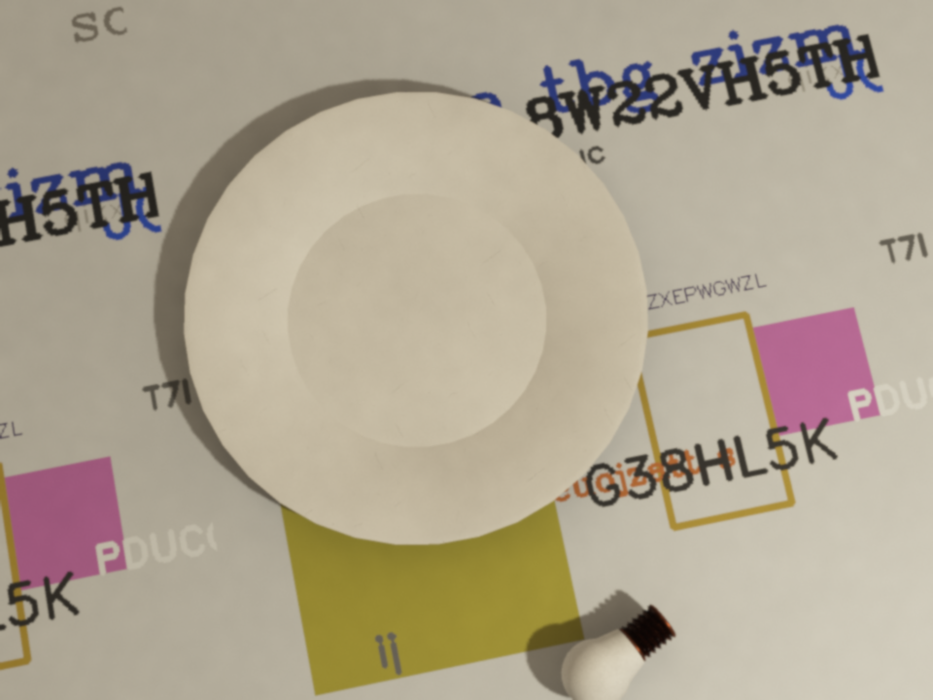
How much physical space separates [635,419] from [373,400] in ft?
0.362

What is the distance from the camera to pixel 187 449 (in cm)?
67.1

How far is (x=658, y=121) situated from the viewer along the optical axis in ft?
2.302

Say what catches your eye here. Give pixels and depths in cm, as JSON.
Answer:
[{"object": "plate", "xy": [416, 318], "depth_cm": 67.9}]

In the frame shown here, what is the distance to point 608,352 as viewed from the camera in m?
0.667

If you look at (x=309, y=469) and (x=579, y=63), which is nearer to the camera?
(x=309, y=469)

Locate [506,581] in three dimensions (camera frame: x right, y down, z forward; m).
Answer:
(0.017, 0.096, 0.662)

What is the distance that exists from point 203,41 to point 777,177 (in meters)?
0.259

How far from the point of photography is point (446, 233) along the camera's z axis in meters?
0.687

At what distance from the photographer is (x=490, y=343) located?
0.677 meters

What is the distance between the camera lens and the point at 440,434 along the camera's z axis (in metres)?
0.669

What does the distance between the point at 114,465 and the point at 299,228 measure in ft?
0.414

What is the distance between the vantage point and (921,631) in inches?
25.95

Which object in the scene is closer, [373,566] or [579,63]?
[373,566]

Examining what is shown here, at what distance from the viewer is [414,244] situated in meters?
0.685

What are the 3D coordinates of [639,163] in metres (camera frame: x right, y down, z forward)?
(0.076, -0.081, 0.698)

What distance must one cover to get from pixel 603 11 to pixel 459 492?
0.225 metres
